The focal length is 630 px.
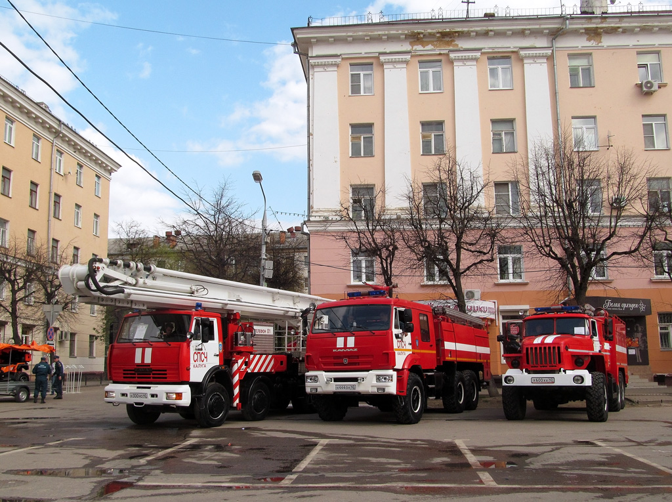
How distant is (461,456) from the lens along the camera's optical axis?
962 centimetres

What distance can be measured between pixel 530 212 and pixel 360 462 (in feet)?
56.2

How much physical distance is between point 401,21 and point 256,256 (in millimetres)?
13658

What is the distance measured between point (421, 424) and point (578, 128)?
64.5ft

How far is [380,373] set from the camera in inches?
536

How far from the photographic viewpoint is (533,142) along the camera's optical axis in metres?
28.5

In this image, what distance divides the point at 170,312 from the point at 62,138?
3340 centimetres

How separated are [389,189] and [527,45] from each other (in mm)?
9528

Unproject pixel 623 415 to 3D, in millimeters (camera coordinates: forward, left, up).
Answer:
(16266, -7419, -4247)

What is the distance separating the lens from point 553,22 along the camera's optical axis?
29.2 meters

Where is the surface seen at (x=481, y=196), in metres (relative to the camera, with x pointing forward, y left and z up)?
(28.09, -6.47, 2.43)

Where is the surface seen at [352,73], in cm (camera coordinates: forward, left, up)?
(3003, -80, 843)

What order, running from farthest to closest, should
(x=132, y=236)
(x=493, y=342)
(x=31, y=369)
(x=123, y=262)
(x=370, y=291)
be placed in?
1. (x=132, y=236)
2. (x=31, y=369)
3. (x=493, y=342)
4. (x=370, y=291)
5. (x=123, y=262)

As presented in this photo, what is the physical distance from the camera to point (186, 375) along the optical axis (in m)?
12.8

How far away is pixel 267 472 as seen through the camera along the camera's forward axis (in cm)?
840

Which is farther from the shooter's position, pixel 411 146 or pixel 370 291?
pixel 411 146

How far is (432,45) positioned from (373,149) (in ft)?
18.9

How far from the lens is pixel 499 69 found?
97.7ft

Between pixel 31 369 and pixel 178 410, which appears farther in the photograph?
pixel 31 369

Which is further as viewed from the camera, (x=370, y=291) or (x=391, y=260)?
(x=391, y=260)

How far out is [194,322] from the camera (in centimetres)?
1330

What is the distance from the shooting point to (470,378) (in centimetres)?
1853

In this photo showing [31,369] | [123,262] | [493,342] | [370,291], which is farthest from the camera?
[31,369]
